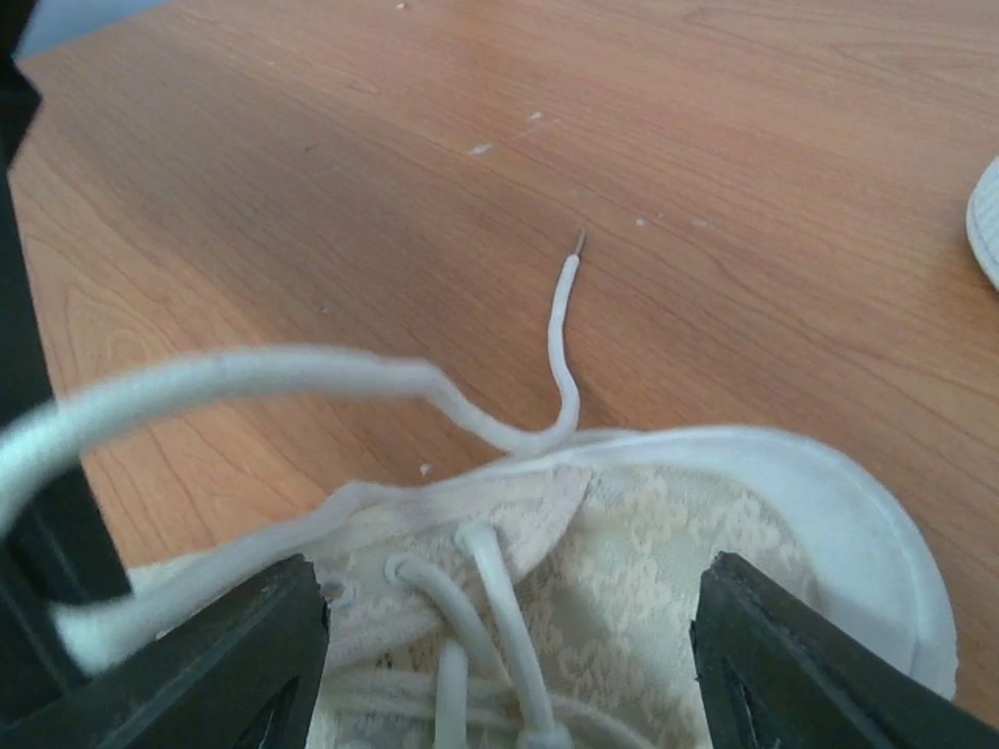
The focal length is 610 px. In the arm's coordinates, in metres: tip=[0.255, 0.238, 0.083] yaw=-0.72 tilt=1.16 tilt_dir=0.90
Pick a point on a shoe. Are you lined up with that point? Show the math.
Shoe: pixel (564, 553)
Where the gripper would land if lowered vertically: (519, 628)
Error right in the image ~ 0.008 m
Error up in the image ~ 0.021 m
Image right, in the arm's axes = (cos(yaw), sin(yaw)) = (cos(-0.72), sin(-0.72)) = (0.752, -0.659)
Image up, in the arm's axes = (-sin(yaw), cos(yaw)) = (0.659, 0.752)
Move = error right * image right + error up * image up = 0.008 * (0.752, -0.659) + 0.021 * (0.659, 0.752) = (0.020, 0.011) m
New position = tip + move = (0.255, 0.238) + (0.020, 0.011) = (0.275, 0.249) m
Length of the move = sqrt(0.020**2 + 0.011**2) = 0.023 m
Lined up (within 0.02 m)? 0.023 >= 0.02, so no
